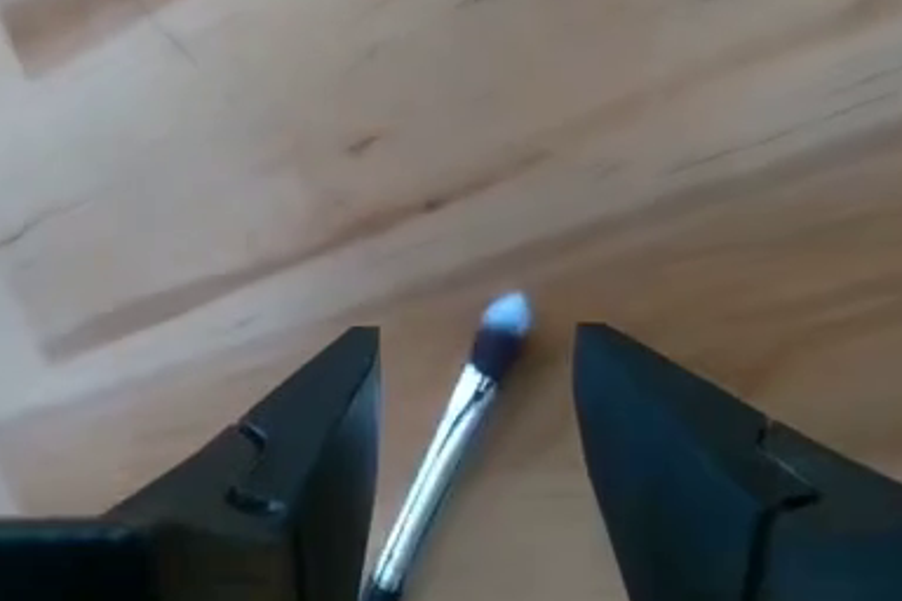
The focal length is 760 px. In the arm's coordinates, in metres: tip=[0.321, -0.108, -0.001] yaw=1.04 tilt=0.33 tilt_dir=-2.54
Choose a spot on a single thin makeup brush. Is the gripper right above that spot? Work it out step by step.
Single thin makeup brush: pixel (456, 416)
Where the gripper would land: (498, 329)
Error right in the image ≈ -0.006 m
Error up in the image ≈ -0.015 m
Image right, in the arm's axes = (cos(yaw), sin(yaw)) = (cos(1.04), sin(1.04)) = (0.506, 0.862)
Image up, in the arm's axes = (-sin(yaw), cos(yaw)) = (-0.862, 0.506)
Move = error right · image right + error up · image up = -0.006 · (0.506, 0.862) + (-0.015) · (-0.862, 0.506) = (0.010, -0.013) m
New position = tip + move = (0.321, -0.108) + (0.010, -0.013) = (0.331, -0.121) m
Distance to move = √(0.010² + (-0.013)²) = 0.016 m
Lined up (within 0.02 m)? 0.016 < 0.02, so yes
